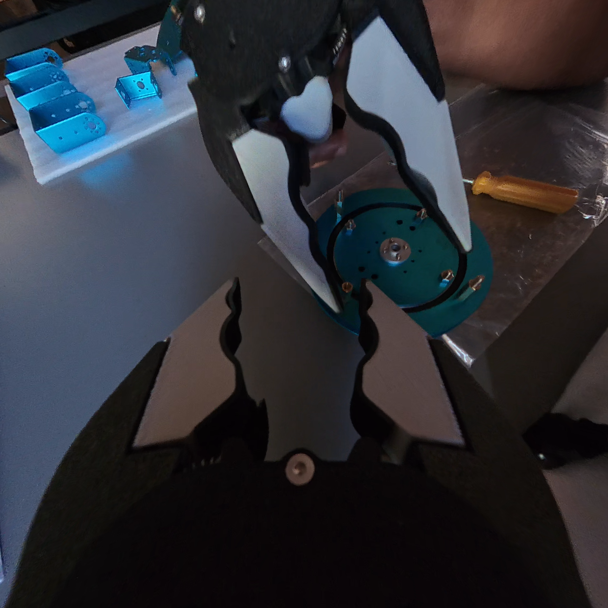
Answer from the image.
(1) what depth is the white foam tray at (x=148, y=125) at
(A) 0.64 meters
(B) 0.30 meters
Solution: B
(2) Does the yellow-handled screwdriver at (x=526, y=194) fall at a range of less than 0.3 meters from the camera?
(A) Yes
(B) No
Solution: A
(3) Quick one: depth of pixel (x=251, y=84)?
(A) 0.06 meters
(B) 0.03 meters
(C) 0.11 meters
Solution: C
(4) Where along the depth axis is the teal round metal disc at (x=424, y=263), counting from the camera?
(A) 0.11 meters
(B) 0.07 meters
(C) 0.17 meters
(D) 0.26 meters
Solution: C
